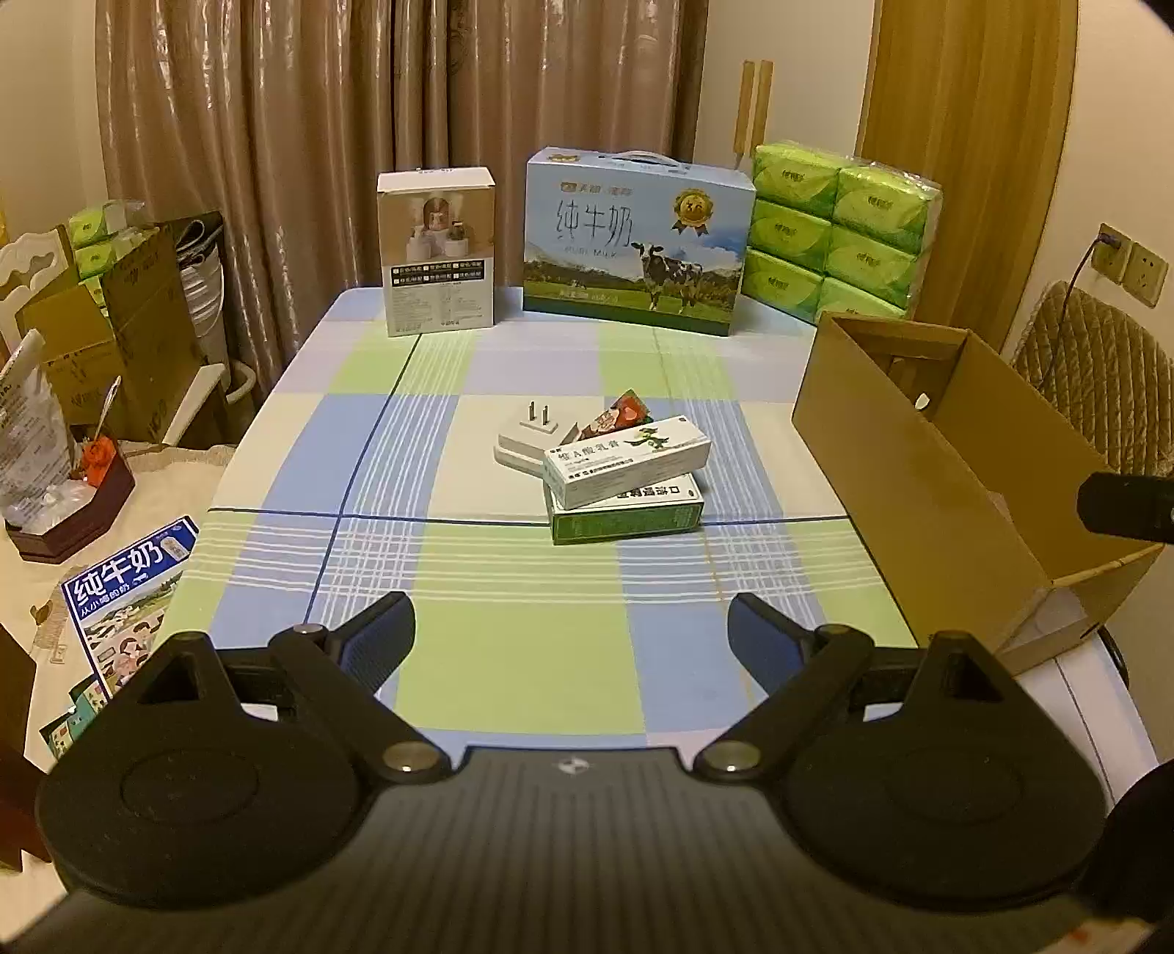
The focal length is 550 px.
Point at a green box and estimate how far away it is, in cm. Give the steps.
Position in the image: (624, 517)
Endpoints: (548, 515), (703, 503)
Size in pixels = sqrt((703 - 548)^2 + (515 - 503)^2) = 155 px
Real size ≈ 11.6 cm
Distance = focal length * real size / size in pixels = 550 * 11.6 / 155 = 41.2 cm
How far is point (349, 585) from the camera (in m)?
0.357
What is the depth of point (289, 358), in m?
1.563
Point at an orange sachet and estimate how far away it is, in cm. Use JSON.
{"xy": [624, 410], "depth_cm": 47.9}
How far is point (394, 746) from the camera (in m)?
0.061
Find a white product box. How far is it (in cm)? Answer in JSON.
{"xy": [439, 253], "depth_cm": 57.3}
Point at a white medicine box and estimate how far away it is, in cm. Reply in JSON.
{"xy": [628, 461], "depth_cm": 39.1}
